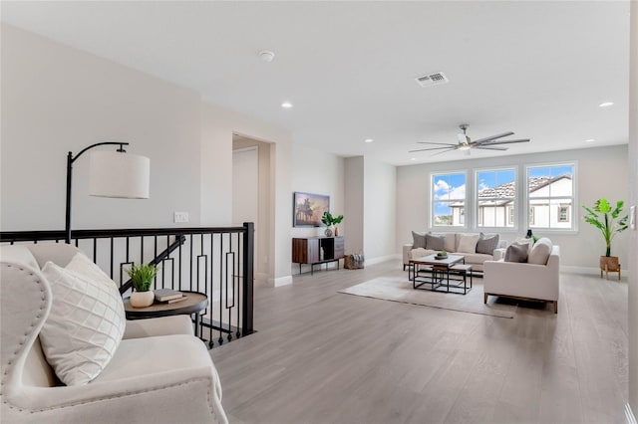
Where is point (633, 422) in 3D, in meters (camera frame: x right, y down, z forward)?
(1.61, 1.08, 1.75)

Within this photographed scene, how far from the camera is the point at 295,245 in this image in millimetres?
6820

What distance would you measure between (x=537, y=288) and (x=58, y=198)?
17.4 ft

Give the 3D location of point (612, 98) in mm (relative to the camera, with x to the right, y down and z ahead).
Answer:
(3691, -1435, 4301)

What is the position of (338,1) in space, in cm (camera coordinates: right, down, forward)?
(14, -149, 242)

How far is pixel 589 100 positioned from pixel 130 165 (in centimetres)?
528

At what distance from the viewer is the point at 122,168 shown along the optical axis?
210cm

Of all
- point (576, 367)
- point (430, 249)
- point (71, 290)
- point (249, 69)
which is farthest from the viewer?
point (430, 249)

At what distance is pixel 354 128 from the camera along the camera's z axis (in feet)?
19.4

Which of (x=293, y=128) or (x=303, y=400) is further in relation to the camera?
(x=293, y=128)

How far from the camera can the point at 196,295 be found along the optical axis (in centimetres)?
258

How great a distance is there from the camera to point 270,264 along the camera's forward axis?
5.90 m

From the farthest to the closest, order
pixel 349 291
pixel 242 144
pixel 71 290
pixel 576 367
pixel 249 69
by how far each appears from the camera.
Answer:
1. pixel 242 144
2. pixel 349 291
3. pixel 249 69
4. pixel 576 367
5. pixel 71 290

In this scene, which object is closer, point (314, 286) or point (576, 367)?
point (576, 367)

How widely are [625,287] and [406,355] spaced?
533cm

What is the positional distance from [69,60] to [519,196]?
8698mm

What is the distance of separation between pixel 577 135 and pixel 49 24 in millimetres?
7744

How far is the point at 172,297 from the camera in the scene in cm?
235

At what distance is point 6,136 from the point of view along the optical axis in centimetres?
276

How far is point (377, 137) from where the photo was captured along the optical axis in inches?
258

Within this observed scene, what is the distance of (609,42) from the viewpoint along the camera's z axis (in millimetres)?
2959

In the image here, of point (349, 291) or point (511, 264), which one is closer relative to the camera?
point (511, 264)

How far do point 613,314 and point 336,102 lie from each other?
4.28 m
